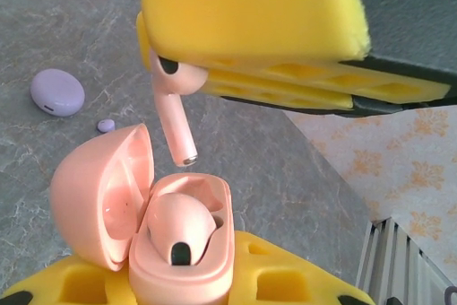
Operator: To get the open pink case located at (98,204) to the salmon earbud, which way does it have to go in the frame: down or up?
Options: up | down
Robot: up
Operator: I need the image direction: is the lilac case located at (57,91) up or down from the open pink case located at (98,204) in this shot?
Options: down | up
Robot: up
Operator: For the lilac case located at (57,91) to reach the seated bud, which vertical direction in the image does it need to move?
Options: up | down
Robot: down
